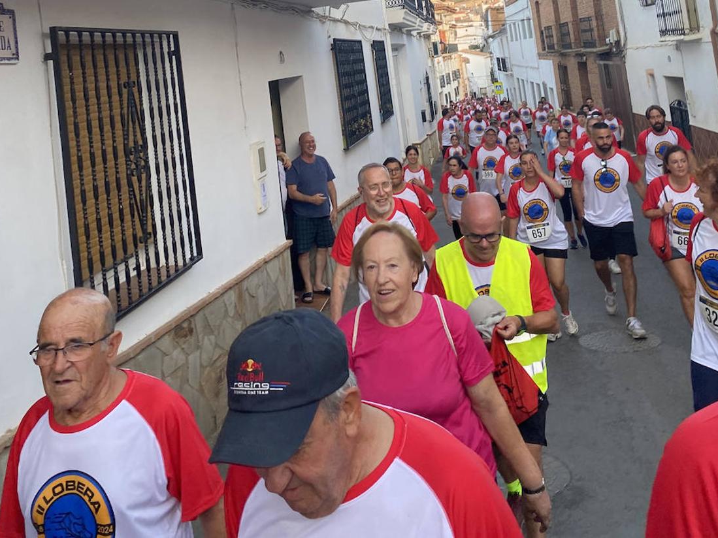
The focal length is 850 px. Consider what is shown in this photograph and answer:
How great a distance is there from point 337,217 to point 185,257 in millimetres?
5286

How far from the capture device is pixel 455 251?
4148 millimetres

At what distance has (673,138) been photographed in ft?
33.1

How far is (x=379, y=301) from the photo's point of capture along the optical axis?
10.3 ft

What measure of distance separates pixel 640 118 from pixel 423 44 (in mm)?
9514

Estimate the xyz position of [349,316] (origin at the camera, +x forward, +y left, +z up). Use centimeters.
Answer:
(323, 4, -18)

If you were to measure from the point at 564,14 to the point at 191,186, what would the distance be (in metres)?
29.4

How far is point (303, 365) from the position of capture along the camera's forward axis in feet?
5.35

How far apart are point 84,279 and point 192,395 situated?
1.40 meters

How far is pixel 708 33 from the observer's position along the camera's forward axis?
49.3 ft

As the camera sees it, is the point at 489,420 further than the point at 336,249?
No

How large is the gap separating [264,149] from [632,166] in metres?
3.47

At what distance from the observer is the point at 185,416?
2.77 meters

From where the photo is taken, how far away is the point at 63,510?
2615 millimetres

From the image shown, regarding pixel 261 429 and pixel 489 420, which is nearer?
pixel 261 429

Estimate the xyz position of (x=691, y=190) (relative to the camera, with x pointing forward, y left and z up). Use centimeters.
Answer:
(642, -251, 60)

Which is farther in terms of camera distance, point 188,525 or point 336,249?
point 336,249

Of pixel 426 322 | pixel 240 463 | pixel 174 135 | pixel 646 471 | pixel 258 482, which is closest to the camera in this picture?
pixel 240 463

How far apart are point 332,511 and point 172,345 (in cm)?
411

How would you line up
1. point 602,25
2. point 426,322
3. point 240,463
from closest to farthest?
point 240,463, point 426,322, point 602,25

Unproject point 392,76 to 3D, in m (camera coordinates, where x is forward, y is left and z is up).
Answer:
(18.35, -0.72, 4.18)

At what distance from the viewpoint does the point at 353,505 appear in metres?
1.78

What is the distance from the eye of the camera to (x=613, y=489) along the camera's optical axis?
4670mm
